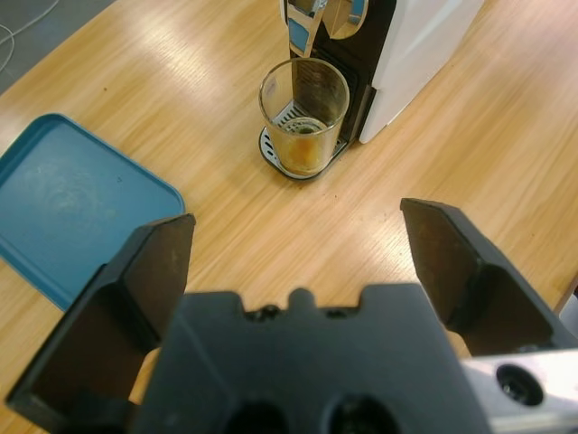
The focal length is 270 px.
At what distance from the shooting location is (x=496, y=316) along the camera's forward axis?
0.230ft

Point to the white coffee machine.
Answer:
(412, 46)

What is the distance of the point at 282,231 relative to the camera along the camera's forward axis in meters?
0.304

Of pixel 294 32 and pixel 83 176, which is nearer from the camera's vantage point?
pixel 294 32

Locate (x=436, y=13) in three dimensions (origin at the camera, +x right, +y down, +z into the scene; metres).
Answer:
(0.102, -0.159, 0.189)

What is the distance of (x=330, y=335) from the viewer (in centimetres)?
4.6

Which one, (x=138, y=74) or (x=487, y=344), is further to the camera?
(x=138, y=74)

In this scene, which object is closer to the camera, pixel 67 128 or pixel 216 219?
pixel 216 219

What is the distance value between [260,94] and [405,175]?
193 mm

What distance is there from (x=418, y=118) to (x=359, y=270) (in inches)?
8.00

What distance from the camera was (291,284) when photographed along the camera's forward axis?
0.956ft

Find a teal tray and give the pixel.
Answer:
(63, 207)

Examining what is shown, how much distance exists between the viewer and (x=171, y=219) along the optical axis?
4.14 inches

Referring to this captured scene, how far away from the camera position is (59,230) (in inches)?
12.01

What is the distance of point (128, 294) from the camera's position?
7.5cm

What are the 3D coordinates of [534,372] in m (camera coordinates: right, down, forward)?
(0.039, 0.023, 0.043)

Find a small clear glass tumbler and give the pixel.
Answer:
(303,112)

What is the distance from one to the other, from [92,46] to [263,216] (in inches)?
13.48

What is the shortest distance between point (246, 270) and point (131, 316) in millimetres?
216

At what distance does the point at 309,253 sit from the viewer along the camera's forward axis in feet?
0.979
